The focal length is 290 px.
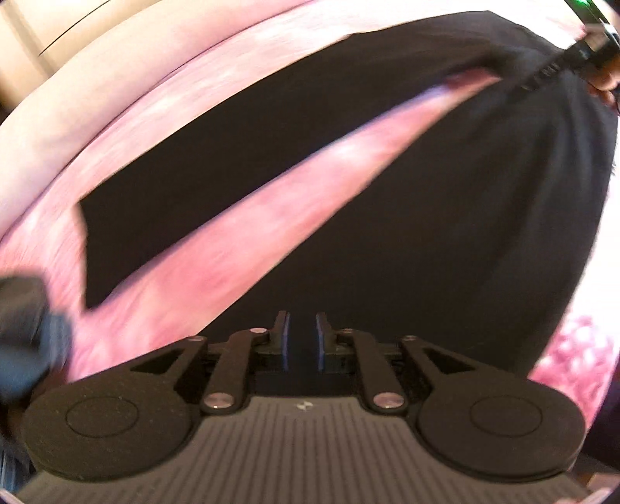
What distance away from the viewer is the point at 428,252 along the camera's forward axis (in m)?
0.217

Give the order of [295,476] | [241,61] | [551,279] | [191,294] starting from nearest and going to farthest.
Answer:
1. [295,476]
2. [551,279]
3. [191,294]
4. [241,61]

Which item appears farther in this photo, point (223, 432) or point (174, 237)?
point (174, 237)

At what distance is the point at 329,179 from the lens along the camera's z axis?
276 millimetres

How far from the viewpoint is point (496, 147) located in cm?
24.3

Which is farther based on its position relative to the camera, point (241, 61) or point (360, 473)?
point (241, 61)

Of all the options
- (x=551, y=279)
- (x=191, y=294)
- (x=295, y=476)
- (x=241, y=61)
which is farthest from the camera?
(x=241, y=61)

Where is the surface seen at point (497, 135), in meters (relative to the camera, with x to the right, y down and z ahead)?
(0.211, -0.133, 0.250)

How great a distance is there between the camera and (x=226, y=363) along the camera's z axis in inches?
3.17

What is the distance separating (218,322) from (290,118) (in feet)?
0.803

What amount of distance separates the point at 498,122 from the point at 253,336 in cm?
34.2

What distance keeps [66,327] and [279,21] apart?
68.9 cm

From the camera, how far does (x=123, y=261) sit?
0.282m

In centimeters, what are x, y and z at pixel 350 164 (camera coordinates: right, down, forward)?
(4.2, -9.1, 27.9)

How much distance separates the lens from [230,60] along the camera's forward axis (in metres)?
0.429

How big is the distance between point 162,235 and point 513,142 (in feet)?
1.320

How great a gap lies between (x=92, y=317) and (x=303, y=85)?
401 mm

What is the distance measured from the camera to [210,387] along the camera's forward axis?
0.066 m

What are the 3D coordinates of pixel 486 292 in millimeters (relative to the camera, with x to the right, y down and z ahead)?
(140, 29, 193)

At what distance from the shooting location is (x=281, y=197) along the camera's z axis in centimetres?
27.9

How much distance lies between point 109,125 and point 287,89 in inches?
15.24

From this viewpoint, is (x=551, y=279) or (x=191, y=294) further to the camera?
(x=191, y=294)

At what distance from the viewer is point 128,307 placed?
0.259 metres
